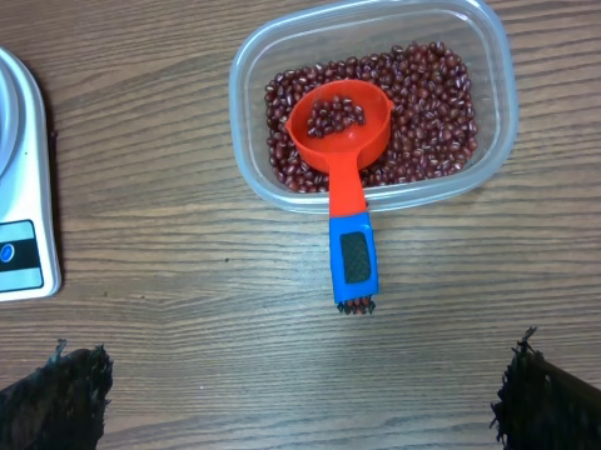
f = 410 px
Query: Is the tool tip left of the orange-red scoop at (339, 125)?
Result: yes
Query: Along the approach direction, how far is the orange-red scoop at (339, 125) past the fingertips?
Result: Estimated 20.7 cm.
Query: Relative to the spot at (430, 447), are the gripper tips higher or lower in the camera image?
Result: In the camera image, the gripper tips appear higher than the spot at (430, 447).
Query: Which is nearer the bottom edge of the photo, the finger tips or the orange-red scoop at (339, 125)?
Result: The finger tips are closer to the bottom edge than the orange-red scoop at (339, 125).
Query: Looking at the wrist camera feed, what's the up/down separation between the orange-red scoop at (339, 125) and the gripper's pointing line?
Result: Just 1.7 cm up.
